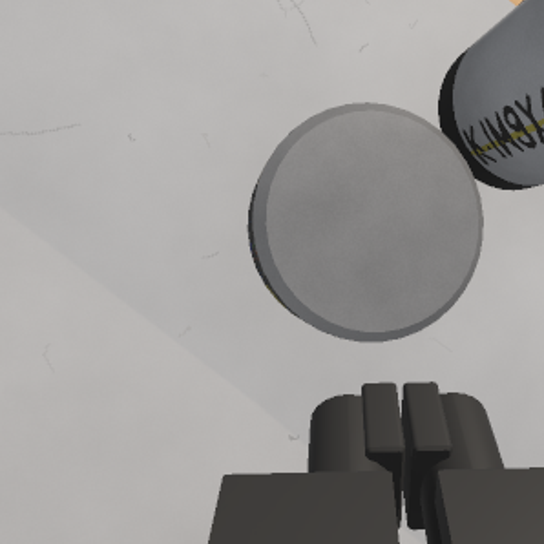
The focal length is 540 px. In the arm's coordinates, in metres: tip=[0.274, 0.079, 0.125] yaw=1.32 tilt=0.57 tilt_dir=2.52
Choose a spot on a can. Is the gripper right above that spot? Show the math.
Can: pixel (366, 223)
Going straight down, the gripper lands at: (299, 339)
Error right in the picture ≈ 0.018 m
Error up in the picture ≈ 0.044 m
Picture right, in the arm's axes = (cos(yaw), sin(yaw)) = (cos(1.32), sin(1.32)) = (0.248, 0.969)
Picture up, in the arm's axes = (-sin(yaw), cos(yaw)) = (-0.969, 0.248)
Move = error right × picture right + error up × picture up = 0.018 × (0.248, 0.969) + 0.044 × (-0.969, 0.248) = (-0.038, 0.028) m
New position = tip + move = (0.274, 0.079) + (-0.038, 0.028) = (0.236, 0.107) m
Length of the move = √((-0.038)² + 0.028²) = 0.047 m
Lined up (within 0.02 m)? 0.047 ≥ 0.02, so no
